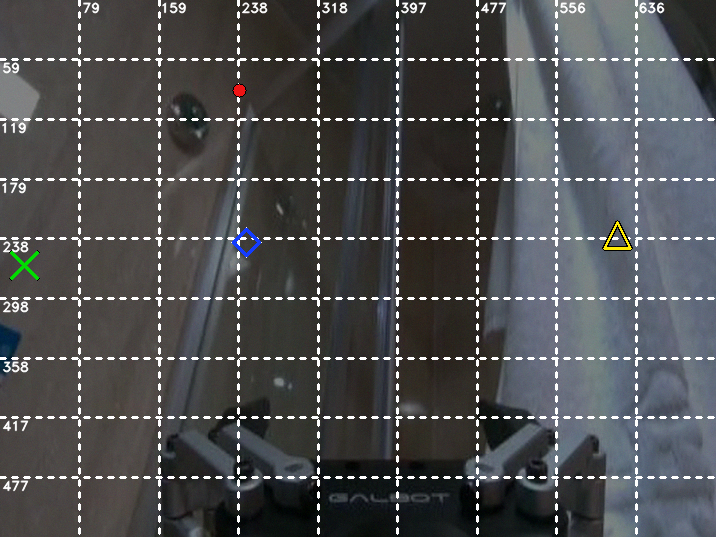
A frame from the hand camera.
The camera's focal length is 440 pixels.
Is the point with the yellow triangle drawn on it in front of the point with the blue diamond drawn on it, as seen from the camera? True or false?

true

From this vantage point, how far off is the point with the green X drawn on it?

approximately 67.0 cm

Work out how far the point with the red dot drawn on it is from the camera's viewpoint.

approximately 111.3 cm

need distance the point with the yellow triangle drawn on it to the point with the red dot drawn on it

approximately 95.6 cm

